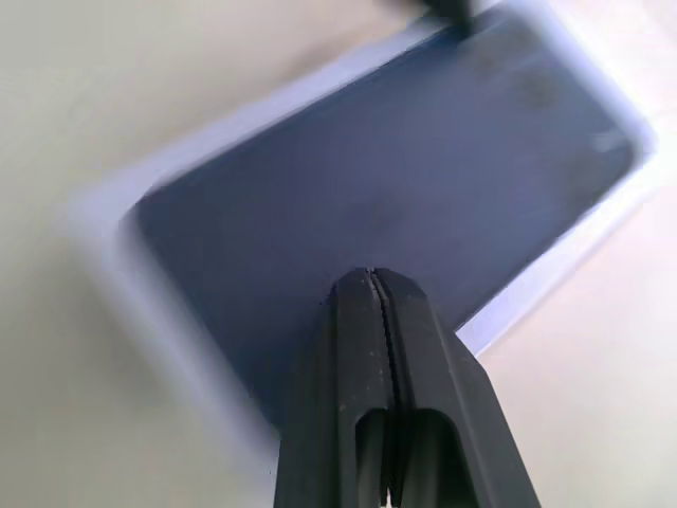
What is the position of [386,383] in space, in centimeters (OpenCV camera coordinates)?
(0.8, 1.9, 6.1)

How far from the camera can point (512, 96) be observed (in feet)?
0.429

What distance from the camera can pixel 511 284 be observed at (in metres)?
0.111

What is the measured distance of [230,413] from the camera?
84mm

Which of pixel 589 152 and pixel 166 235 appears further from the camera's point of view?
pixel 589 152

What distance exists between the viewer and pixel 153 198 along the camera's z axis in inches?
3.69

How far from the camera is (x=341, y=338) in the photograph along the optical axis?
6.6cm

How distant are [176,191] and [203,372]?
41 millimetres

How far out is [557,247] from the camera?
11.8 centimetres

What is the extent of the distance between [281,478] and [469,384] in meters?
0.030

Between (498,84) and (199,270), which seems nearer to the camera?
(199,270)

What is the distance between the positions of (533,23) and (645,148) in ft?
0.197

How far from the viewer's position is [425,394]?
0.059m

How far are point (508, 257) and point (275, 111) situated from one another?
7.4 cm

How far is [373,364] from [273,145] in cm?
6.5

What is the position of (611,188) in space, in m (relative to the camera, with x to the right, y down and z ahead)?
(0.090, -0.021, 0.134)

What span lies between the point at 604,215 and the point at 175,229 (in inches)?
4.88

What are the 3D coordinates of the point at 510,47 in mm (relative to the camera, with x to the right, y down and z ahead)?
(59, -69, 138)

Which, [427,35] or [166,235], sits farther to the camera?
[427,35]

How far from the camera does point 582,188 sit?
0.418ft

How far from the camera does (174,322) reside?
8.8cm
